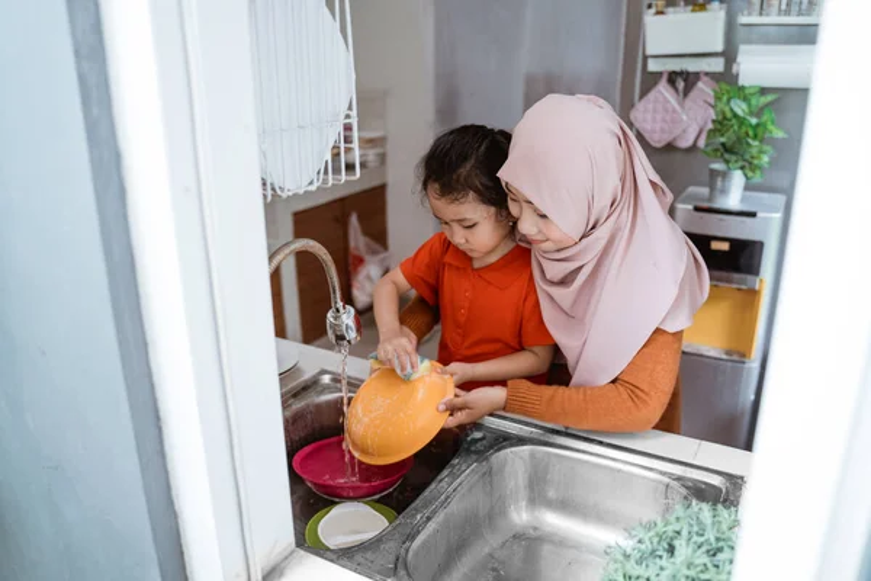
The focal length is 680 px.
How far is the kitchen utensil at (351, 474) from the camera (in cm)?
117.8
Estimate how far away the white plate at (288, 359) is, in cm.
134.3
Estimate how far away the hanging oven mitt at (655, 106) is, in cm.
259.0
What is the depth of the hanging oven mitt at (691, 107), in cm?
253.7
